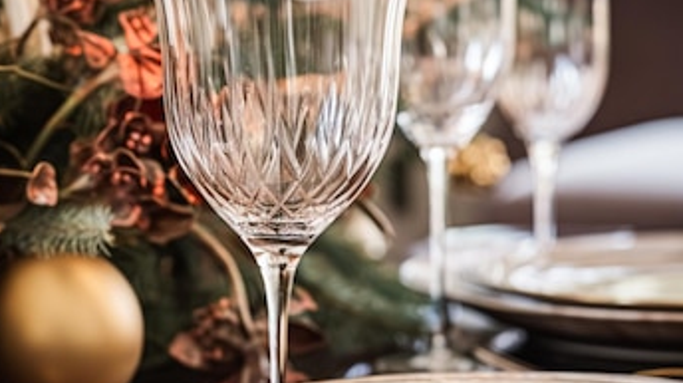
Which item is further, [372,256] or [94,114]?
[372,256]

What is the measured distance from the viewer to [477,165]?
6.93ft

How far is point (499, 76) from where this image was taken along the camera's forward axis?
118 centimetres

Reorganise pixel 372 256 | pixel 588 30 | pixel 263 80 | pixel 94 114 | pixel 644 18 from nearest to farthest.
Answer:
pixel 263 80 < pixel 94 114 < pixel 372 256 < pixel 588 30 < pixel 644 18

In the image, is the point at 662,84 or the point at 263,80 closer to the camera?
the point at 263,80

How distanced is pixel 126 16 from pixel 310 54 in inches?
6.3

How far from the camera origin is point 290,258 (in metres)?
0.75

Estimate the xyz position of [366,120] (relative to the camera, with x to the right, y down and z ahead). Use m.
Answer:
(0.01, -0.03, 0.75)

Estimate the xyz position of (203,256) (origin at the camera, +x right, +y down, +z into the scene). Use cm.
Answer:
(-8, 4, 103)

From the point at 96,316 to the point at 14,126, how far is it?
138 millimetres

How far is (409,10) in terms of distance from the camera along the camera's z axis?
3.89 feet

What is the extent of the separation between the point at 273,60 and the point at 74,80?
0.73 ft

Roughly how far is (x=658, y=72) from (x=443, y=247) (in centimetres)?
231

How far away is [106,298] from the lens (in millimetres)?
841

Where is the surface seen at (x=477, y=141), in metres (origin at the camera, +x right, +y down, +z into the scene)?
(0.17, -0.06, 2.16)

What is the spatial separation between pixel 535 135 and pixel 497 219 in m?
1.31

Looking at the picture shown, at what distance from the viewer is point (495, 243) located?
1.39 meters

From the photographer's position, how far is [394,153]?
1359 millimetres

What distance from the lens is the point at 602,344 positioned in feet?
3.31

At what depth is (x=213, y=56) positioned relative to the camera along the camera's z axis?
73 centimetres

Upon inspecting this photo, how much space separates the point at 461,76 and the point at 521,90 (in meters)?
0.26

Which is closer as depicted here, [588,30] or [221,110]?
[221,110]

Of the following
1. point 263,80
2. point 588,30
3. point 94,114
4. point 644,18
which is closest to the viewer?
point 263,80
